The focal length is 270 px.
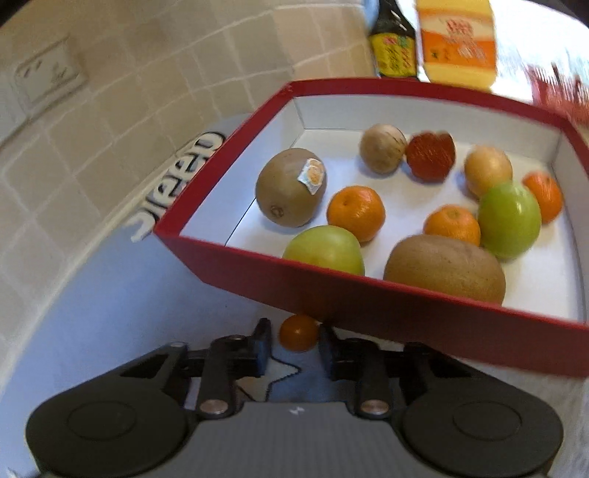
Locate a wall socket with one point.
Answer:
[48,74]

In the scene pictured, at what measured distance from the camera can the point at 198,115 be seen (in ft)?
1.237

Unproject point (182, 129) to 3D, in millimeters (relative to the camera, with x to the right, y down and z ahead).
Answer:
(-176, -197, 362)

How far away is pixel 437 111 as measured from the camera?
0.701 ft

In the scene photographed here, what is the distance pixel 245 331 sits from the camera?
0.172 m

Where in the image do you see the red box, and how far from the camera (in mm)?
[368, 298], 108 mm

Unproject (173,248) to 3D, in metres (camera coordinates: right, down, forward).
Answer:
(-0.081, -0.006, 0.166)

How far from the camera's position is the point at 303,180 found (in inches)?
7.04

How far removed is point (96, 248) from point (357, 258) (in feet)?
1.047

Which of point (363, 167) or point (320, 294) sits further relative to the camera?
point (363, 167)

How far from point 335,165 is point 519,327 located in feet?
0.698

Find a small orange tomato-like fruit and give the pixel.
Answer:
(298,332)

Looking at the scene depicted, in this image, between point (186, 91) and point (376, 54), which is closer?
point (186, 91)

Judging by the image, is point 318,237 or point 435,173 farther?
point 435,173

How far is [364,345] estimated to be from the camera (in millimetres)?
91

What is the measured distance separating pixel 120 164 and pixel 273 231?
25.4 cm

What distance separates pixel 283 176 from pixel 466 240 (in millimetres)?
125

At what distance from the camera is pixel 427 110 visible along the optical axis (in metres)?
0.219

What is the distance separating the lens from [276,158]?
19.4cm

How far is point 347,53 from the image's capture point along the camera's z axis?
32.3cm
